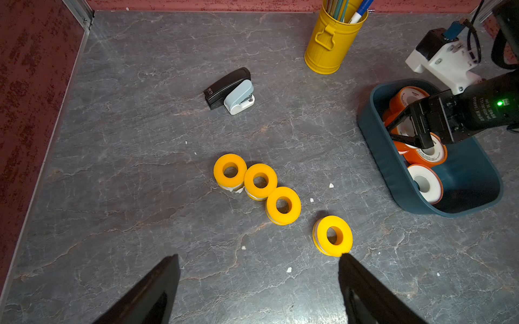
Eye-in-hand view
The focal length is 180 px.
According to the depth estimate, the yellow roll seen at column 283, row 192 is 31.0 cm from the camera.
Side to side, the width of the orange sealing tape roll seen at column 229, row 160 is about 5.4 cm.
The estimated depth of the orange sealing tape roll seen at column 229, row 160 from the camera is 32.3 cm.
